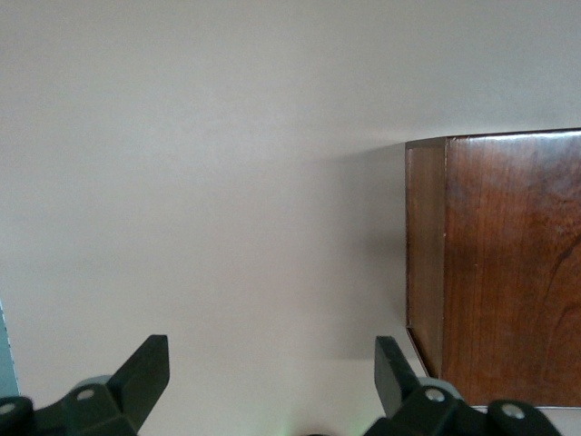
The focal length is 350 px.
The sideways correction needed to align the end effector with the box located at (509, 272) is 266 mm to the right.
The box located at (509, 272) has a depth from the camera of 413 mm.
